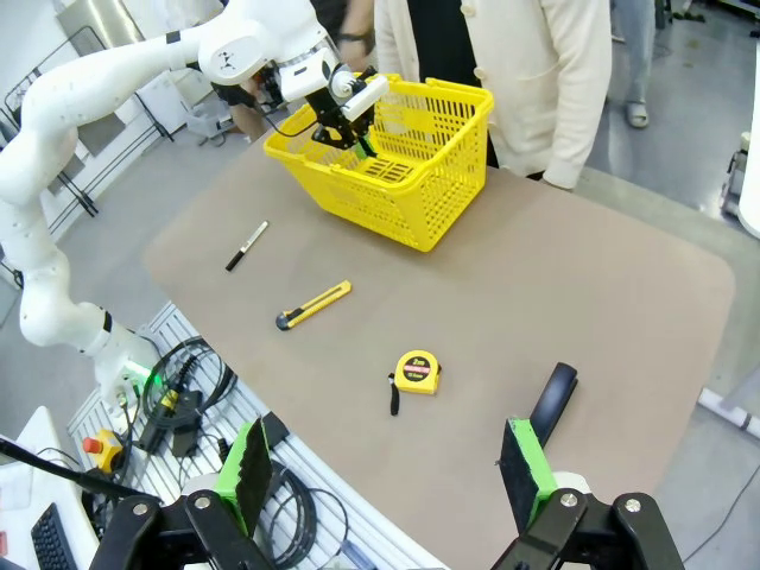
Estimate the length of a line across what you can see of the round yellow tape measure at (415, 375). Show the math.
Actual size ≈ 7.4 cm
Edge pixels: (392, 389), (437, 363)
Apparent size = √((437 - 392)² + (389 - 363)²) = 52 px
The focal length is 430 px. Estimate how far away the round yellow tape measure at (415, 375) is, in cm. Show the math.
Distance = focal length × actual size / apparent size = 430 × 7.4 / 52 = 61.2 cm
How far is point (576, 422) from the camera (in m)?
0.495
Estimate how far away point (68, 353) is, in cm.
234.9
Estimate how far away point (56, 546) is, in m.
0.666
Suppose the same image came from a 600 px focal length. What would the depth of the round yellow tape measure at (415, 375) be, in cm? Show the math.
Distance = focal length × actual size / apparent size = 600 × 7.4 / 52 = 85.4 cm
